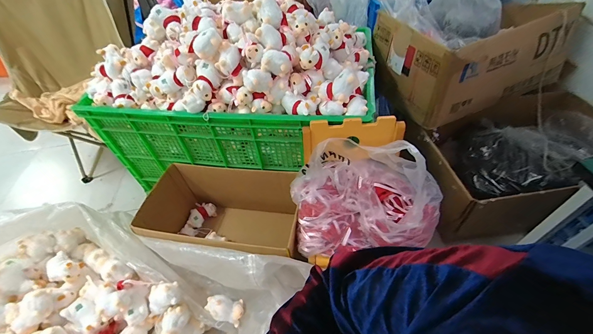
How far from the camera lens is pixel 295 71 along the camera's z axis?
0.841m

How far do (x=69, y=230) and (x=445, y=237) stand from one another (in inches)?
54.49

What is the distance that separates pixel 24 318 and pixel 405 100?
1370mm

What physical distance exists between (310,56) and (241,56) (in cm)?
21.4

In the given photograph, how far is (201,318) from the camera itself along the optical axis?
2.689 feet

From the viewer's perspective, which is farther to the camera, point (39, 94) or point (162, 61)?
point (39, 94)

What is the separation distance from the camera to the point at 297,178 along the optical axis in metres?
0.819

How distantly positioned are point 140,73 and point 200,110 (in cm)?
26.4

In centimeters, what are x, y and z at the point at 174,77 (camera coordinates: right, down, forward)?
(-37.9, -27.9, 82.9)

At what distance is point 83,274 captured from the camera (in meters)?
0.875

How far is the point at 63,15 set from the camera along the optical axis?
1224mm

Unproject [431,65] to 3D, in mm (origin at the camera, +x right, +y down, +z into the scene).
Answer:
(433, -326, 856)

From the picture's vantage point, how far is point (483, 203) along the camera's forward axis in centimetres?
80.8

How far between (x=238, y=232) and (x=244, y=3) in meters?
0.837

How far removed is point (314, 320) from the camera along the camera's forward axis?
33.7 cm

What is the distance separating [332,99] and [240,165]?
422mm

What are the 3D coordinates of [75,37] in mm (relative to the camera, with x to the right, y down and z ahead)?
(-1058, -619, 1276)

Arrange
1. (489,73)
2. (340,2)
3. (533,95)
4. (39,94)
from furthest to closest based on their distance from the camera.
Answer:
(340,2) → (39,94) → (533,95) → (489,73)

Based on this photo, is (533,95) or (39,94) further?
(39,94)

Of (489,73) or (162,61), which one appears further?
(489,73)

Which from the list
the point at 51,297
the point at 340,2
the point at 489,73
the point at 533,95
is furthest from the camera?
the point at 340,2

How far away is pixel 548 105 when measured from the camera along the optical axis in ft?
3.508

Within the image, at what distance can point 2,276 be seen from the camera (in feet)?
2.585
